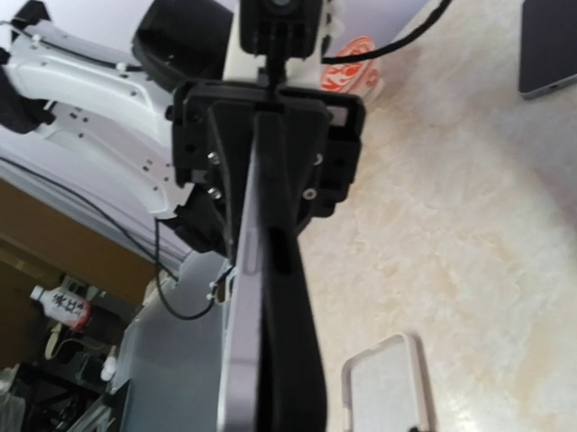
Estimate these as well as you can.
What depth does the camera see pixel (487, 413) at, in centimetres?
Roughly 26.7 cm
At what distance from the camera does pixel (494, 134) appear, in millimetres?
Roughly 392 mm
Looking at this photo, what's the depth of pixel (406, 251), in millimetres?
Roughly 414 mm
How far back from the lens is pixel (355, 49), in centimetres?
Roughly 61.1 cm
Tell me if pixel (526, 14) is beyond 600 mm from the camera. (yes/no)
No
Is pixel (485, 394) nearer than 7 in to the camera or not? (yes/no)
No
